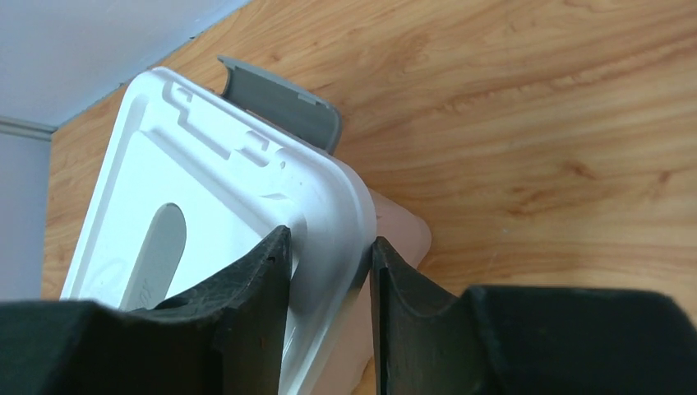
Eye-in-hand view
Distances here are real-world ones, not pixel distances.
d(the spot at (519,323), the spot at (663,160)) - 231 mm.
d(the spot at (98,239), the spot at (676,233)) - 348 mm.
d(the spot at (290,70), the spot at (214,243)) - 257 mm.
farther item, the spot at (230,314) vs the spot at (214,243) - The spot at (214,243).
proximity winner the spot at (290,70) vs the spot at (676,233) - The spot at (676,233).
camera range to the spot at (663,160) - 194 mm.
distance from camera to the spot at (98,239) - 234 mm.
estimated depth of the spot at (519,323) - 32 mm.
